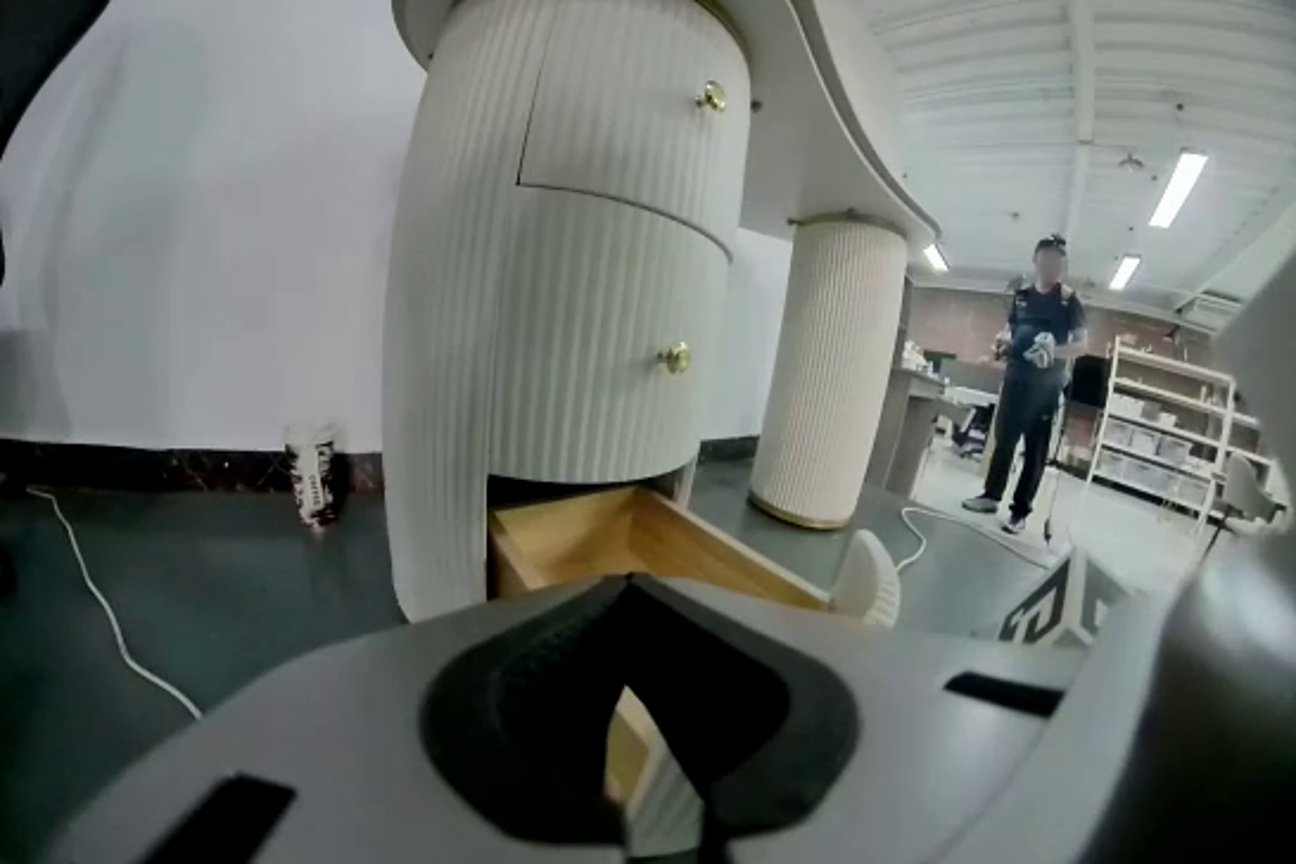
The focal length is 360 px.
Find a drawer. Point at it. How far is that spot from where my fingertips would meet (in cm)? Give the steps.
Where the fingertips would meet: at (642, 571), depth ≈ 11.0 cm
Drawer: at (606, 286), depth ≈ 25.5 cm
Forward = object depth - fingertip depth = 25.5 - 11.0 = 14.5 cm
Right of the fingertips ≈ -1.7 cm
Down from the fingertips ≈ -14.3 cm
Total distance = √(forward² + right² + down²) = √(14.5² + (-1.7)² + (-14.3)²) = 20.4 cm
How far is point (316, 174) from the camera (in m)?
0.45
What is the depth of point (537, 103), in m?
0.21
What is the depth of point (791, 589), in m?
0.30
